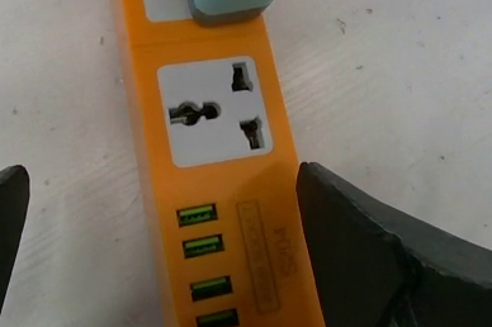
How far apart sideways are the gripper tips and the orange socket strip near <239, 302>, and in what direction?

2.2 cm to the right

